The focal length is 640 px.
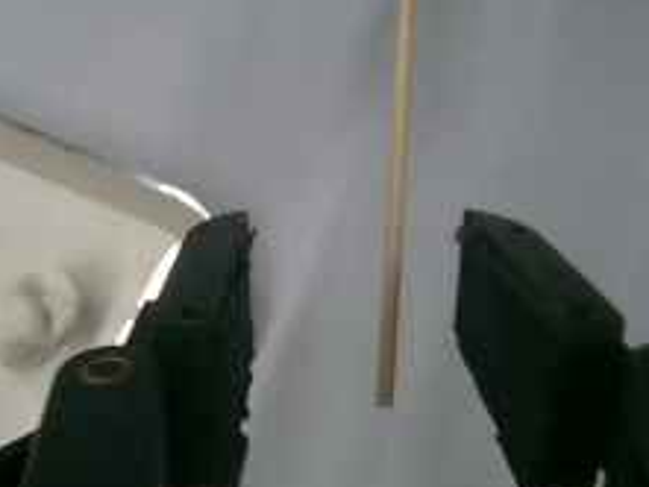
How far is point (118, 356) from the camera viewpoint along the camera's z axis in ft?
0.233

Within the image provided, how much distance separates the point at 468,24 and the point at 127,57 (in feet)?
0.316

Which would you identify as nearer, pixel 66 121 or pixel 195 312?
pixel 195 312

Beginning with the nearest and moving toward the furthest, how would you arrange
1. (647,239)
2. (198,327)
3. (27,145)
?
(198,327), (27,145), (647,239)

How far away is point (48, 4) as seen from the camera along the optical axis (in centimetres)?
17.5

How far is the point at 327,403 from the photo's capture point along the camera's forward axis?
0.531ft

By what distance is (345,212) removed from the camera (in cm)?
17.0

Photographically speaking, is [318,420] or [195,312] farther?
[318,420]

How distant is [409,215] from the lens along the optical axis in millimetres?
171

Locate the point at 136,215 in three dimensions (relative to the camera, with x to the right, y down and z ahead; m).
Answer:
(-0.049, -0.007, 0.163)

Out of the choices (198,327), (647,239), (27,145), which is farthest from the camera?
(647,239)

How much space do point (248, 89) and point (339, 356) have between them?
0.076m

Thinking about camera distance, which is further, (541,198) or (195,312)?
(541,198)

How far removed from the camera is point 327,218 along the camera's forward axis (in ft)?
0.556

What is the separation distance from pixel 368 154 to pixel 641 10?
3.52 inches

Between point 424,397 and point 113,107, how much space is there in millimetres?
113

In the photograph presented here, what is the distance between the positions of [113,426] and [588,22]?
0.570 feet

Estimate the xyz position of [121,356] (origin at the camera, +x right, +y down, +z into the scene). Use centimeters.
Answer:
(-2.3, 1.3, 7.1)

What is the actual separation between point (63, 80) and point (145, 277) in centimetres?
6.1

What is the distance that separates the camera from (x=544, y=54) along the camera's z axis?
18.0cm

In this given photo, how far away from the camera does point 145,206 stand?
6.22 inches

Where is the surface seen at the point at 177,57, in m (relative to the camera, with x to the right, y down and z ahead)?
(-0.041, -0.052, 0.175)

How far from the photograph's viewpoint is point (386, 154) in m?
0.173
